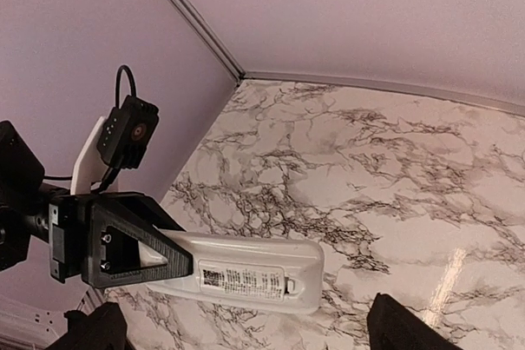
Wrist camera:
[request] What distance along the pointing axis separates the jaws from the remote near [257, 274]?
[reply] 6.5cm ahead.
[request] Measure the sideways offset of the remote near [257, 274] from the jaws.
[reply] 0.7cm to the right or so.
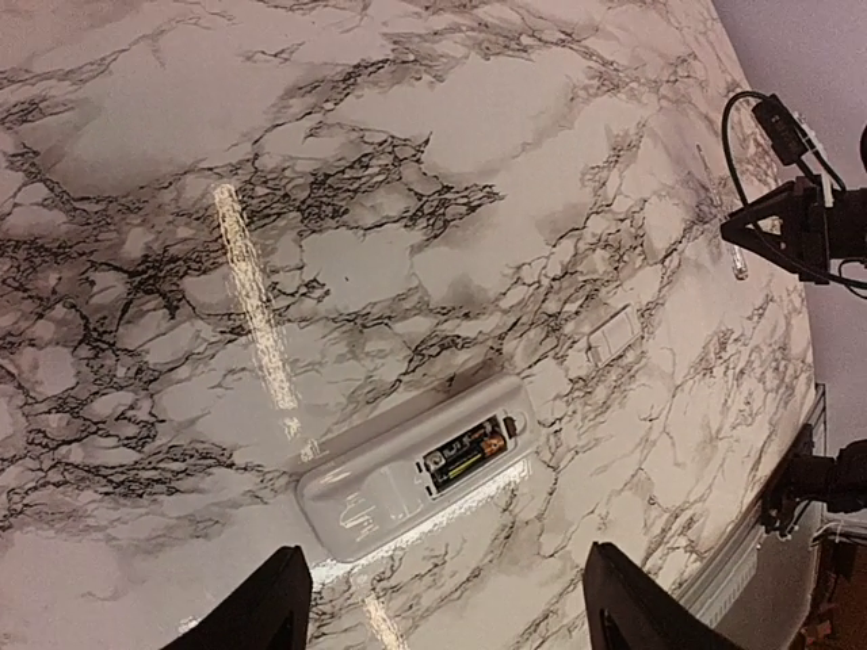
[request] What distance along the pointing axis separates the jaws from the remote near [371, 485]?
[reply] 9.0cm ahead.
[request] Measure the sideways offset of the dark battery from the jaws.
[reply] 1.0cm to the right or so.
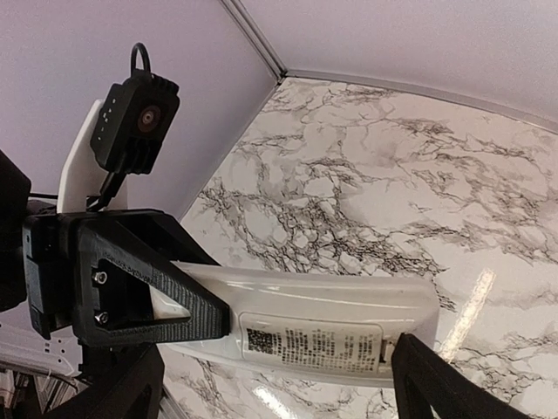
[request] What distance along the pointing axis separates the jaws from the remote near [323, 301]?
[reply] 1.8cm ahead.
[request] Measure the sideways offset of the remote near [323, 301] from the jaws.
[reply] 1.6cm to the right or so.
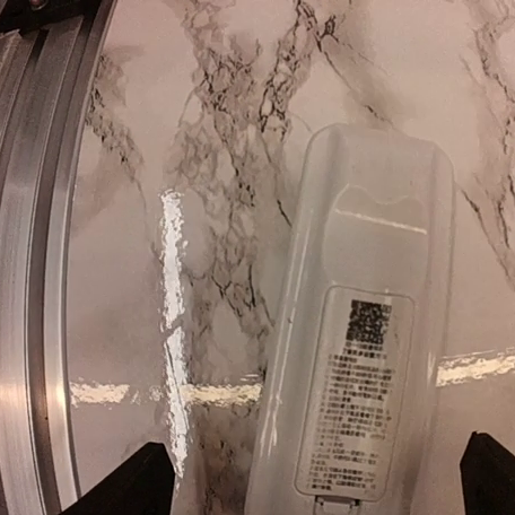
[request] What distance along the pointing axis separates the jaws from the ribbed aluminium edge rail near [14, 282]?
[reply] 4.4cm ahead.
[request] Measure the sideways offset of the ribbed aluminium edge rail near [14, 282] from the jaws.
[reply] 11.6cm to the left or so.
